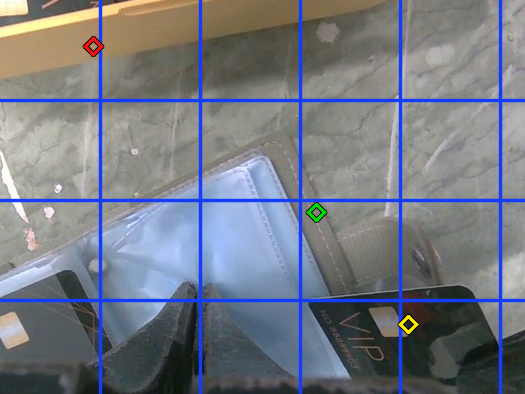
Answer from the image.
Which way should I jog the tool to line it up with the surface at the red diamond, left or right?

left

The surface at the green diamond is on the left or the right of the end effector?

right

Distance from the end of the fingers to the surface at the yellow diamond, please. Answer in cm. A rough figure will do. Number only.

7

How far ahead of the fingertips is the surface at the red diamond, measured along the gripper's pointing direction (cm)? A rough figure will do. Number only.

4

